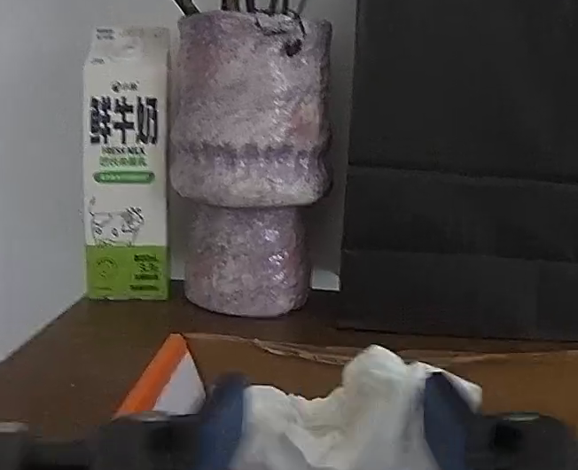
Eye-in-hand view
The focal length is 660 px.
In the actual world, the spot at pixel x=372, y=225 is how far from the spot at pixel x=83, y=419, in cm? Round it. Estimated: 26 centimetres.
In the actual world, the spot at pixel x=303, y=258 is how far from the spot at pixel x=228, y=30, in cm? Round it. Estimated: 20 centimetres.
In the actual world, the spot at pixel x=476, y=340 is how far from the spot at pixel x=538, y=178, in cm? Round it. Estimated: 13 centimetres.
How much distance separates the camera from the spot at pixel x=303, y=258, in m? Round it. Roughly 0.56 metres from the viewpoint.
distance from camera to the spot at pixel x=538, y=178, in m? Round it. It's 0.48 metres away.
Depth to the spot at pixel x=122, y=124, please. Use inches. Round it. The camera is 21 inches from the spot at pixel x=122, y=124.
